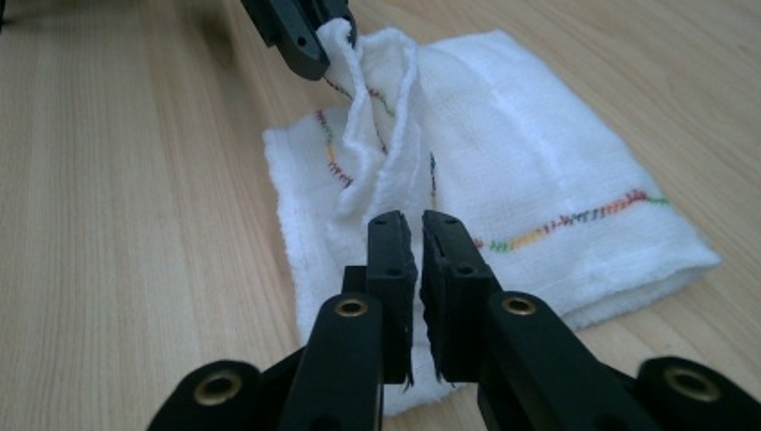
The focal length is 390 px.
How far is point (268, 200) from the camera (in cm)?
17.8
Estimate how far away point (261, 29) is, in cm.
14.8
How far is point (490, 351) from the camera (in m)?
0.072
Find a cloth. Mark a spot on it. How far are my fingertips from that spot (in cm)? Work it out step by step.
Where the fingertips would meet: at (410, 238), depth: about 11.2 cm
Cloth: at (463, 137), depth: about 15.8 cm
Forward = object depth - fingertip depth = 15.8 - 11.2 = 4.6 cm
Right of the fingertips: about 2.5 cm
Down from the fingertips: about -3.8 cm
Total distance = sqrt(forward^2 + right^2 + down^2) = sqrt(4.6^2 + 2.5^2 + (-3.8)^2) = 6.5 cm
